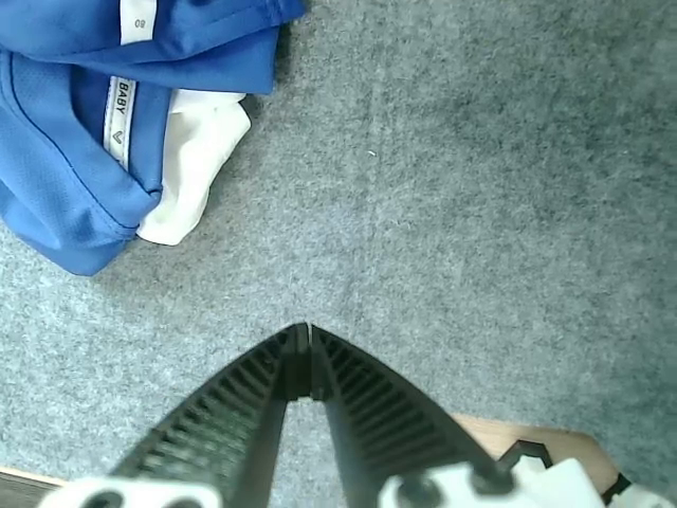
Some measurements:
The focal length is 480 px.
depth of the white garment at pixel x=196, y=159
roughly 0.222 metres

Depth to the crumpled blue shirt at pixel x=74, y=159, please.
roughly 0.205 metres

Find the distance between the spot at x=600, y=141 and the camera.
roughly 0.214 metres

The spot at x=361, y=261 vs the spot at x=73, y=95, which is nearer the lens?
the spot at x=73, y=95

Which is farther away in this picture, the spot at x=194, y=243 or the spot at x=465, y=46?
the spot at x=194, y=243

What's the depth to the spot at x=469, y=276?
roughly 0.235 metres

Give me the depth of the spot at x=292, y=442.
roughly 0.270 metres

